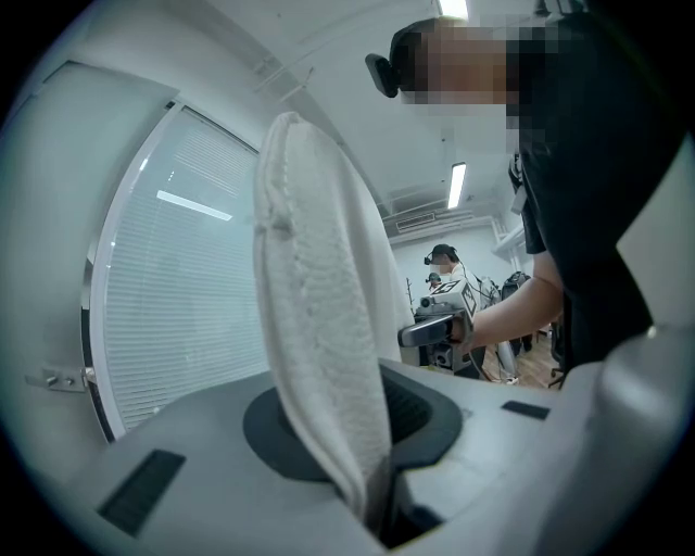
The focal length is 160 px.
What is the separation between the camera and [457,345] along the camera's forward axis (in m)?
0.24

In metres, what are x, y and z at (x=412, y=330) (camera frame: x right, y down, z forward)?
(0.082, 0.070, 0.195)

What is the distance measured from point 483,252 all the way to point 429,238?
46.67 inches

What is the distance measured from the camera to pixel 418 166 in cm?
222.1

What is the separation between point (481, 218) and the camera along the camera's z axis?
9.090ft

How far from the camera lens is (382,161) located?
2.14m

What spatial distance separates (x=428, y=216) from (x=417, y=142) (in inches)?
64.14

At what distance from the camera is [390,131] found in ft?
5.56

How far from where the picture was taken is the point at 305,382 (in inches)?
2.62

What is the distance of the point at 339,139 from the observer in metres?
1.78

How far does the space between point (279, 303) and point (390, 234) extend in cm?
370.1

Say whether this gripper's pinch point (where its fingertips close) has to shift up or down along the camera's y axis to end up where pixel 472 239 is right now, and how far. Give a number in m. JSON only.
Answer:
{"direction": "up", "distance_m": 0.809}

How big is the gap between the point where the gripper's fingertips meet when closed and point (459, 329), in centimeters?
22.9

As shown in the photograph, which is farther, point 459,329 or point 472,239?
point 472,239

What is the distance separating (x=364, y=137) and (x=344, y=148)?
0.30 metres

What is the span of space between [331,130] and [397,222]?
227.6cm

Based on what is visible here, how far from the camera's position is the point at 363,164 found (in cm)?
219.6

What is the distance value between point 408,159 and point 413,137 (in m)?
0.36

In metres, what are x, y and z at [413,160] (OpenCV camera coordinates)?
(1.001, -1.770, 2.108)

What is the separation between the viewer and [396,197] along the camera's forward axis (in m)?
2.88

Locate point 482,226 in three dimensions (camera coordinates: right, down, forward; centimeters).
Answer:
(287.8, -105.2, 284.5)
